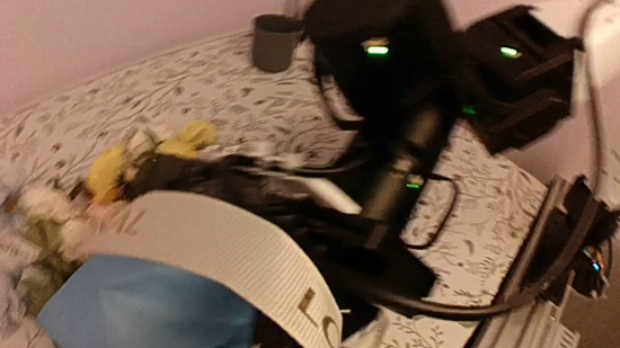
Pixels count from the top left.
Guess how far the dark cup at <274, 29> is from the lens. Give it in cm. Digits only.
71.2
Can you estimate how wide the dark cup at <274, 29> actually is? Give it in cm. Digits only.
7.9
